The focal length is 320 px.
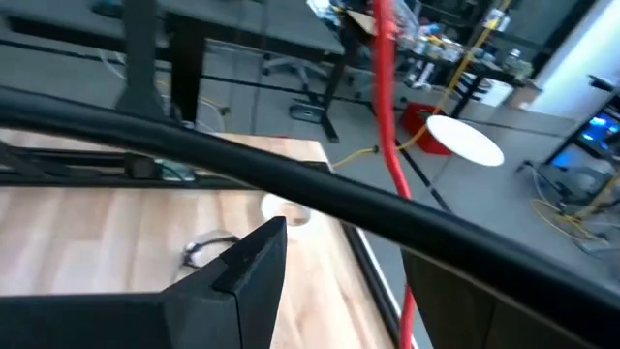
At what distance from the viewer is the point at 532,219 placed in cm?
246.5

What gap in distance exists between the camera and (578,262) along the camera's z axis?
222.9 cm

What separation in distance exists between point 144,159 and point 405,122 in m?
2.822

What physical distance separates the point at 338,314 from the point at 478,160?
1.203m

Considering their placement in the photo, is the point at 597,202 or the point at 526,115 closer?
the point at 597,202

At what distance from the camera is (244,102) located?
2.495 m

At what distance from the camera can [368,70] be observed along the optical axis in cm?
356.4

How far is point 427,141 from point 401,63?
0.916m

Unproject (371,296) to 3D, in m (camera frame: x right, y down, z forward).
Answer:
(0.093, 0.203, 0.524)

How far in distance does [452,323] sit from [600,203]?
3654 mm

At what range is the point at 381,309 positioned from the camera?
505mm

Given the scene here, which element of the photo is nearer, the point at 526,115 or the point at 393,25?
the point at 393,25

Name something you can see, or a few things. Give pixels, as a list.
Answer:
- red cord (387,116)

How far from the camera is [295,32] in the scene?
0.804 m

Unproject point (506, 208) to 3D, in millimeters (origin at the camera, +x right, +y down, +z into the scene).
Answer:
(1508, 270, 2466)

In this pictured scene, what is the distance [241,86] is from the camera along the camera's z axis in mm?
2672

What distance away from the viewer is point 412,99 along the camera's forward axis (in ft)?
11.658

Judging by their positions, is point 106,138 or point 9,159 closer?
point 106,138
